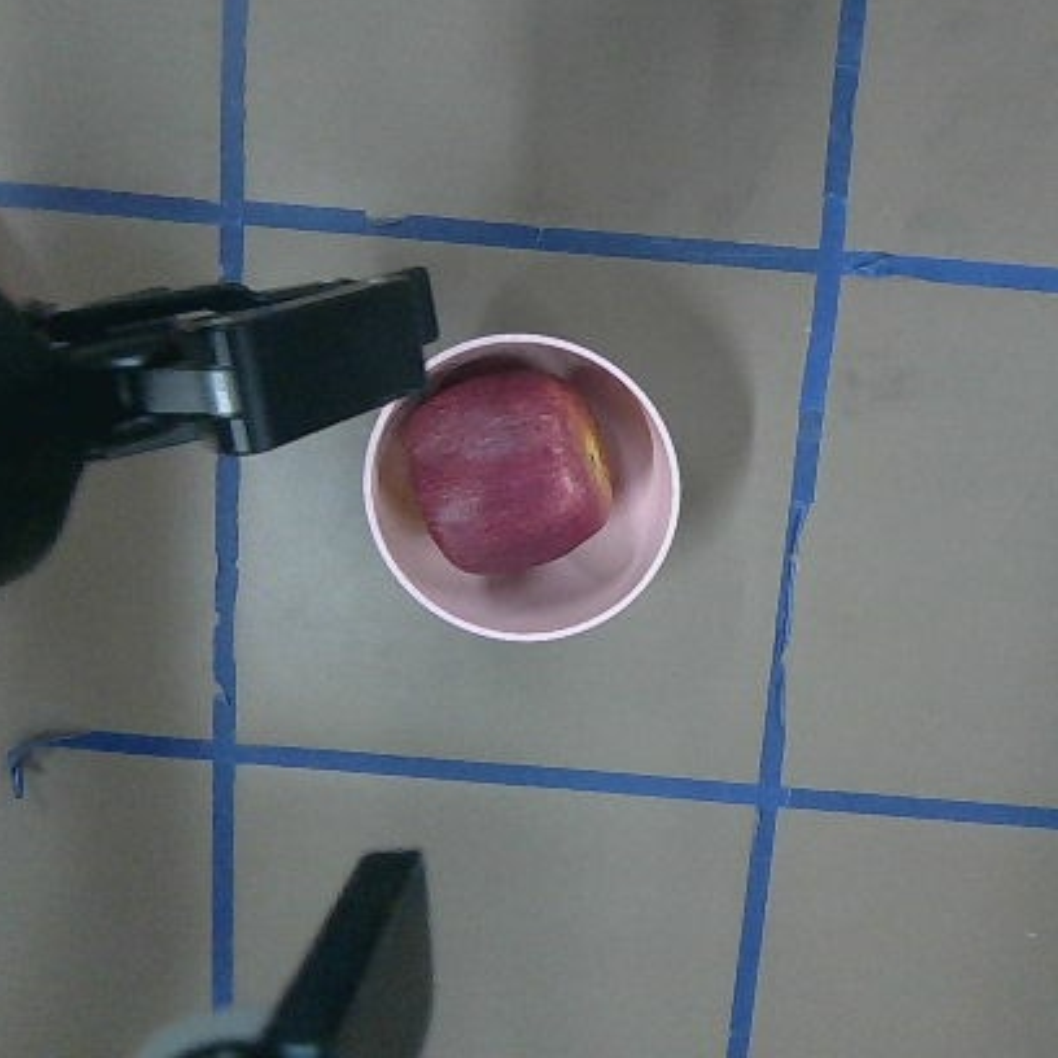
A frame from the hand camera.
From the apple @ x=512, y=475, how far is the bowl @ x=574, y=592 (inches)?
2.6 inches
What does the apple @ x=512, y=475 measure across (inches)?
2.8 inches
